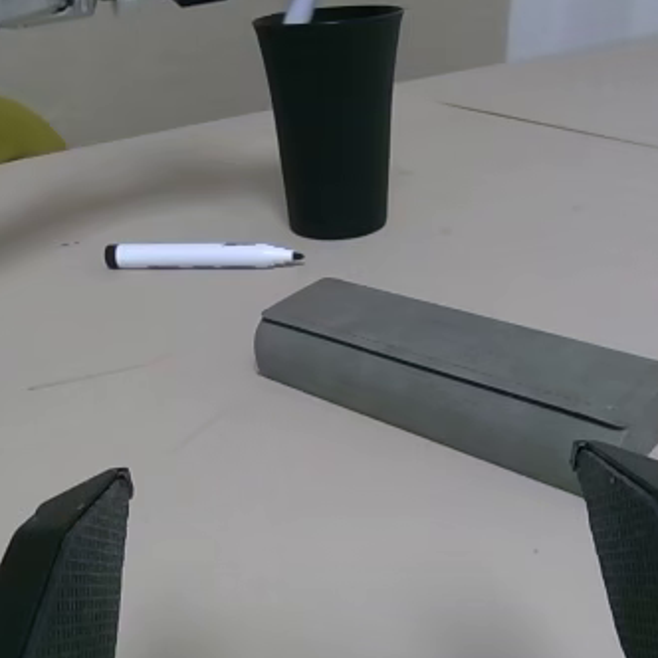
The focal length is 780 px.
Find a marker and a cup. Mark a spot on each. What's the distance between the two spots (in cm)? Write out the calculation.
Marker: pixel (125, 254), depth ≈ 43.3 cm
Cup: pixel (331, 66), depth ≈ 38.4 cm
Difference in the image plane ≈ 13.9 cm
Depth difference = 43.3 - 38.4 = 4.9 cm
Straight-line distance = sqrt(difference in the image plane^2 + depth difference^2) = sqrt(13.9^2 + 4.9^2) = 14.7 cm
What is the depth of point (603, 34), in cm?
120.5
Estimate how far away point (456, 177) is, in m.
0.540
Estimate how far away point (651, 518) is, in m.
0.101
